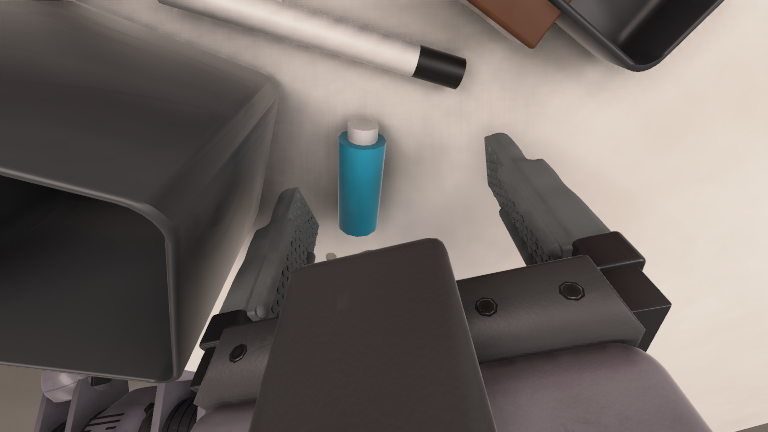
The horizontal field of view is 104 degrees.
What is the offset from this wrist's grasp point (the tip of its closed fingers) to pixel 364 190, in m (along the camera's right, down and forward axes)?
(-0.016, 0.002, 0.011)

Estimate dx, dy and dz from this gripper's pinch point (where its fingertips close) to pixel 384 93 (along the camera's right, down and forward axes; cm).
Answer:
(-0.5, -4.9, 0.2)

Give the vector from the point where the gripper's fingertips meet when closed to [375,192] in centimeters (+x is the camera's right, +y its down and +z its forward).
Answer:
(-1.0, 0.3, 1.6)

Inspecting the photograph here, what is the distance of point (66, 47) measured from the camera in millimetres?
99

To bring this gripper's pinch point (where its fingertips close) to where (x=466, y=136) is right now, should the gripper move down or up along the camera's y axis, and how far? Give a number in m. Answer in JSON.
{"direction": "up", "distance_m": 0.030}

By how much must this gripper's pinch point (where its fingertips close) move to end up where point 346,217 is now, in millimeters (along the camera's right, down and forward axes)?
(-28, 17, 24)

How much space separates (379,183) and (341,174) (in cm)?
2.2

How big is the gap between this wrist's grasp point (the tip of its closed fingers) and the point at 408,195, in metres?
0.05

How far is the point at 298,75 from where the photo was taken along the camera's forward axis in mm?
153

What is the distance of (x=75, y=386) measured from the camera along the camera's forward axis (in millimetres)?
628

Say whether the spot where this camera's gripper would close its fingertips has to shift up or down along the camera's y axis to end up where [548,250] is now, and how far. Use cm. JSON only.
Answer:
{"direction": "down", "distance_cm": 2.6}

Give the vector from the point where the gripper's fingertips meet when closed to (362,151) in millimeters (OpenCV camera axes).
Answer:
(-16, -16, -5)

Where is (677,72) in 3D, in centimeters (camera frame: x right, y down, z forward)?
(15.4, -7.5, 15.8)

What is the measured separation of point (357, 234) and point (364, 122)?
0.07m

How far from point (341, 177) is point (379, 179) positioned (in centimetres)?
2.1

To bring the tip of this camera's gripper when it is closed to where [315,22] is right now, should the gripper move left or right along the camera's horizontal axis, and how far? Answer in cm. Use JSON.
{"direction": "left", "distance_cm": 3.4}

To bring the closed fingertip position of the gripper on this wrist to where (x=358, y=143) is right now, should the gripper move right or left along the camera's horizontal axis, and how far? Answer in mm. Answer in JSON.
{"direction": "left", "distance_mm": 18}

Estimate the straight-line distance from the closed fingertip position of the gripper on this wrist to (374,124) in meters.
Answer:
0.03

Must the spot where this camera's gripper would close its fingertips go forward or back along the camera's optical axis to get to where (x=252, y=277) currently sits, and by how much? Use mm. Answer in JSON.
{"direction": "back", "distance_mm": 48}

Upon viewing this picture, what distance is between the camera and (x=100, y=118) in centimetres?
8.1
